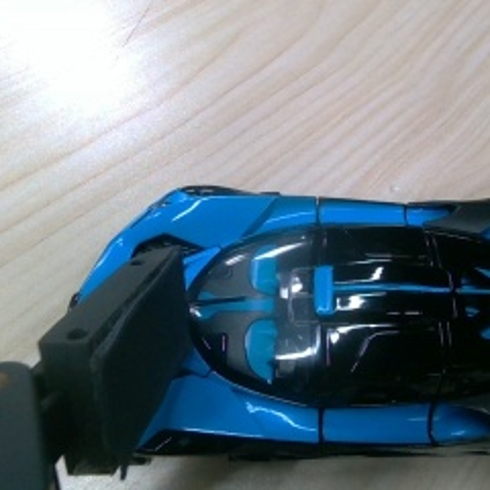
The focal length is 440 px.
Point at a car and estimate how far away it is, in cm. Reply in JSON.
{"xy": [356, 358], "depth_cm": 9.4}
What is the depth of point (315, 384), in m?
0.095
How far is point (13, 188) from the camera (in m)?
0.142
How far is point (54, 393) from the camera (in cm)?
6.0
